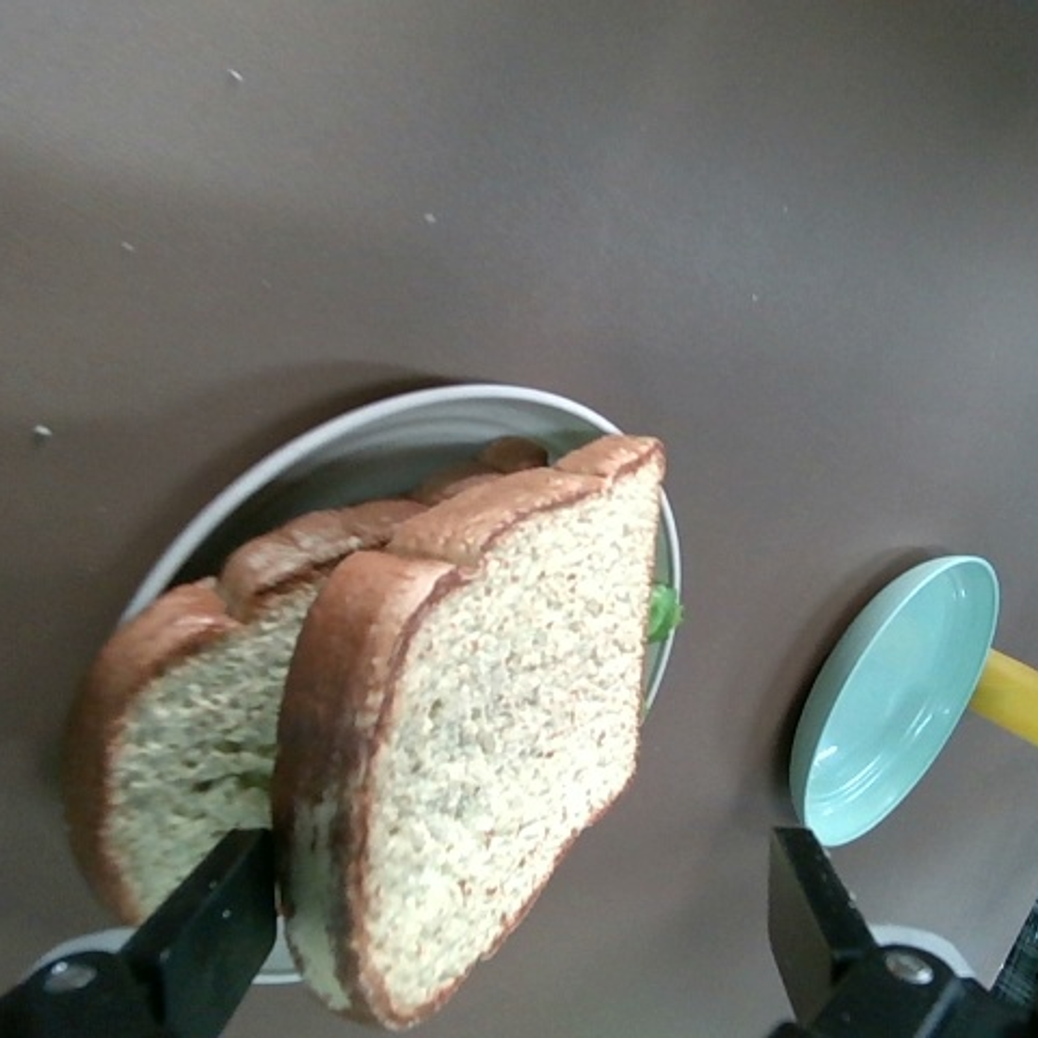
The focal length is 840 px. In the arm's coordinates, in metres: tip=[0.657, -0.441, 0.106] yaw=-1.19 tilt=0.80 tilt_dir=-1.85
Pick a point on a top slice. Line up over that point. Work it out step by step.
Top slice: pixel (498, 714)
Spot straight below the gripper: (482, 798)
Offset right in the image: about 0.010 m
Offset up in the image: about 0.013 m
Image right, in the arm's axes = (cos(yaw), sin(yaw)) = (cos(-1.19), sin(-1.19)) = (0.372, -0.928)
Image up, in the arm's axes = (-sin(yaw), cos(yaw)) = (0.928, 0.372)
Move = offset right * image right + offset up * image up = 0.010 * (0.372, -0.928) + 0.013 * (0.928, 0.372) = (0.016, -0.004) m
Goal = tip + move = (0.657, -0.441) + (0.016, -0.004) = (0.673, -0.445) m
Distance to move = sqrt(0.016^2 + (-0.004)^2) = 0.016 m
Lined up before the move (within 0.02 m)? 0.016 < 0.02, so yes
